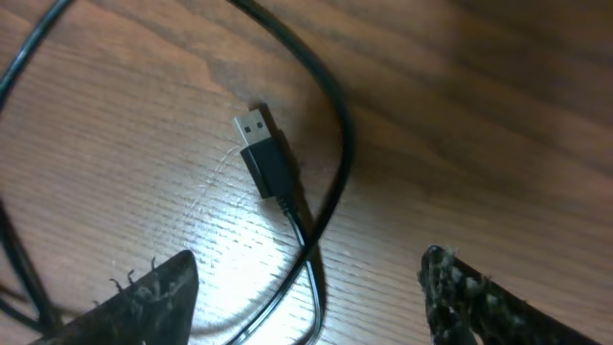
(1) With a dark bar growing down from the image's top, would the USB plug at (x=264, y=158) stay uncovered longer than the wood grain at (x=475, y=78)?
Solution: yes
(2) If the arms must not cross, with one working from the image's left and the other from its right, which object goes to the left arm, the USB plug at (x=264, y=158) or the wood grain at (x=475, y=78)?
Solution: the USB plug
(3) Moving the wood grain at (x=475, y=78) away from the photo's centre by pushing: which side is the pusher on, left or right?
Solution: left
(4) If you scatter-plot the objects' pixel coordinates on matplotlib's default y-up axes without inverting them, which of the wood grain at (x=475, y=78) or the USB plug at (x=264, y=158) is plotted higher?
Solution: the USB plug
